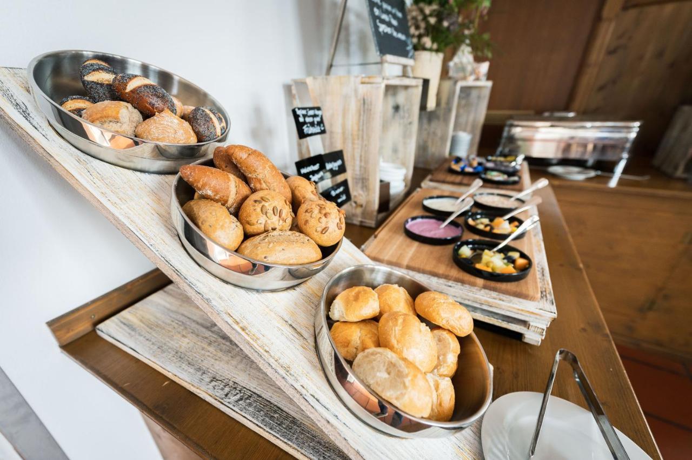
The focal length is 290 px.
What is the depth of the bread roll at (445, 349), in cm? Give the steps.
Edge pixels: (445, 329), (446, 377)
True span: about 8.2 cm
Span in pixels = sqrt((446 - 445)^2 + (377 - 329)^2) = 48 px
Distance from the camera = focal length * true span / span in pixels = 290 * 8.2 / 48 = 49.5 cm
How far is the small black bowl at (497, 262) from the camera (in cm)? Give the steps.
Edge pixels: (452, 251), (529, 271)
True span: about 23.4 cm
Span in pixels = sqrt((529 - 452)^2 + (271 - 251)^2) = 80 px
Distance from the camera = focal length * true span / span in pixels = 290 * 23.4 / 80 = 84.8 cm
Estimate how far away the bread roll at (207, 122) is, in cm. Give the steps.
Edge pixels: (186, 120), (223, 120)
True span: about 7.8 cm
Span in pixels = 223 - 186 = 37 px
Distance from the camera = focal length * true span / span in pixels = 290 * 7.8 / 37 = 61.1 cm
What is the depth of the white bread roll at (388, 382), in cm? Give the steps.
Edge pixels: (356, 356), (433, 405)
True span: about 12.2 cm
Span in pixels = sqrt((433 - 356)^2 + (405 - 356)^2) = 91 px
Distance from the camera = focal length * true span / span in pixels = 290 * 12.2 / 91 = 38.9 cm
